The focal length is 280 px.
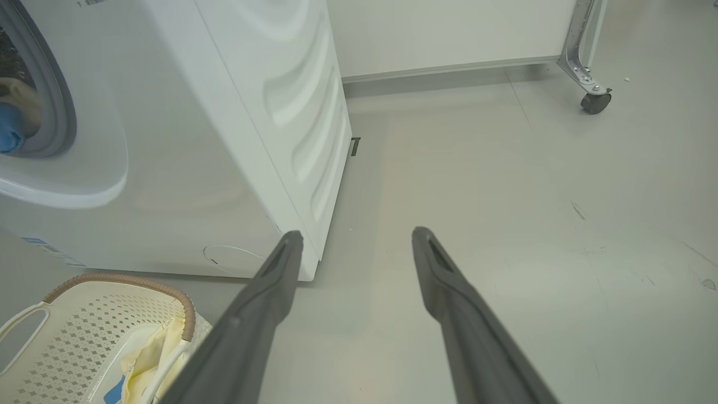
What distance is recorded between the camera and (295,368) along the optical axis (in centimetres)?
40.2

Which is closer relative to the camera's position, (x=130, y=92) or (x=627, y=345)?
(x=130, y=92)

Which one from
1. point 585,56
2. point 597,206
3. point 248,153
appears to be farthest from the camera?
point 585,56

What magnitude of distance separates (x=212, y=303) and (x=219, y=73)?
408mm

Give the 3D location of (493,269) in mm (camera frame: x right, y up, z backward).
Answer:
(223, -115, -458)

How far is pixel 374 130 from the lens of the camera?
2.591ft

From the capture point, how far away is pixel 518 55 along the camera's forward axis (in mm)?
776

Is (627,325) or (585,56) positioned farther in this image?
(585,56)

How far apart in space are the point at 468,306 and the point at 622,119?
872 mm

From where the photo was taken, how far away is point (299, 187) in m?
0.41

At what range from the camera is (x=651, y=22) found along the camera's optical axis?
0.97m

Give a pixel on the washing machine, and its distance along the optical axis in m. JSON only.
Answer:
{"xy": [224, 141], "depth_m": 0.257}

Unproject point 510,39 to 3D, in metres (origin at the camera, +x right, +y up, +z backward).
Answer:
(0.413, 0.441, -0.747)

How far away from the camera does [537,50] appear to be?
76.3 centimetres

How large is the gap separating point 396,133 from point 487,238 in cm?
38.6

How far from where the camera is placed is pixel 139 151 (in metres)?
0.27

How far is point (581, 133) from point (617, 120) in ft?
0.35

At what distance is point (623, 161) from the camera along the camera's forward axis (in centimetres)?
56.8
